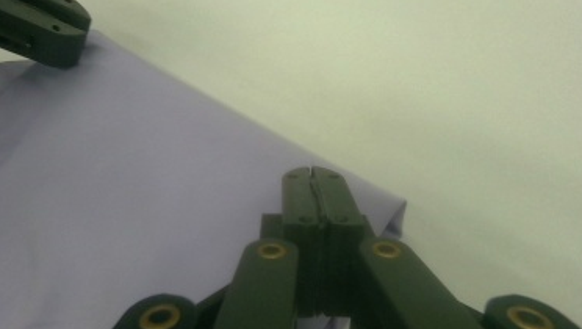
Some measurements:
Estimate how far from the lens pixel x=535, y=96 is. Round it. 7 in
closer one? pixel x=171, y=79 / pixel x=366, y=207 pixel x=366, y=207
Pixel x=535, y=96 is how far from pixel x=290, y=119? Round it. 5 in
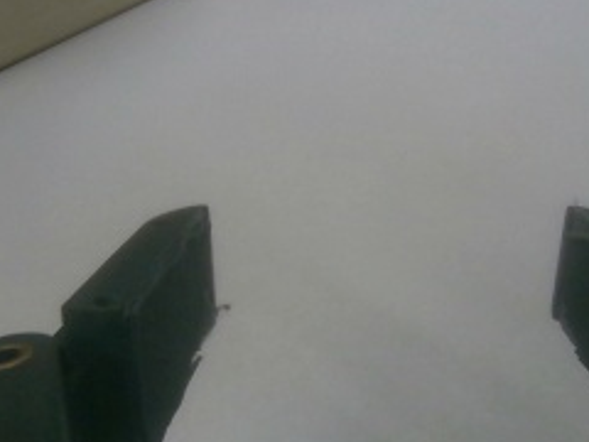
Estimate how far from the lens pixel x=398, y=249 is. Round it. 8 in
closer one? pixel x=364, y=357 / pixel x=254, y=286 pixel x=364, y=357
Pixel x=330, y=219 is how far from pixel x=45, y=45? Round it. 12 in
